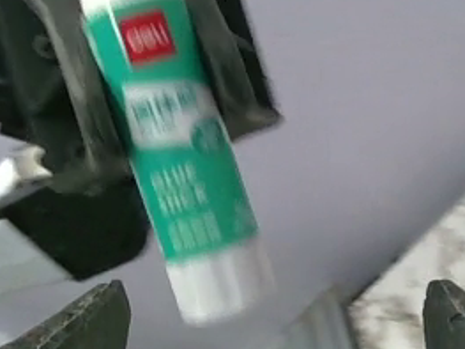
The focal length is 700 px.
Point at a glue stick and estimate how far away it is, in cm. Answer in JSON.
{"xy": [137, 15], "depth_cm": 12.1}
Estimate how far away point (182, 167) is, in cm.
12.5
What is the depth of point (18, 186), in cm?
33.0
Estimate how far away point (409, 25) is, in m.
0.681
